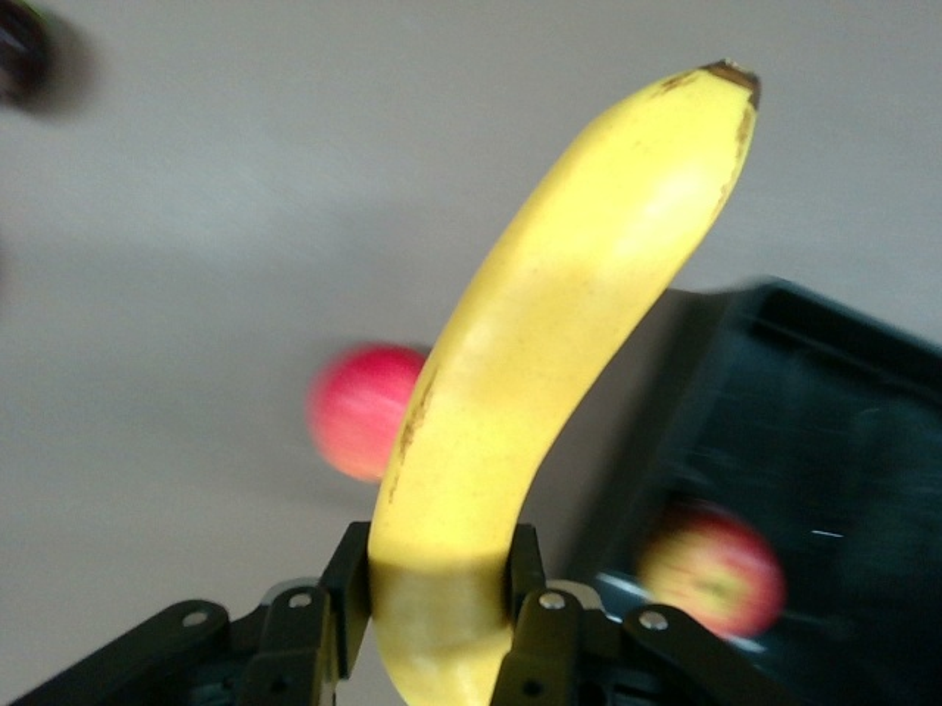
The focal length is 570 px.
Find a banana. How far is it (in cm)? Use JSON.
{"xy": [560, 339], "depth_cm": 11.8}
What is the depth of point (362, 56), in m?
0.33
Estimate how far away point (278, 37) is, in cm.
33.1
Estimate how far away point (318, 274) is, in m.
0.35
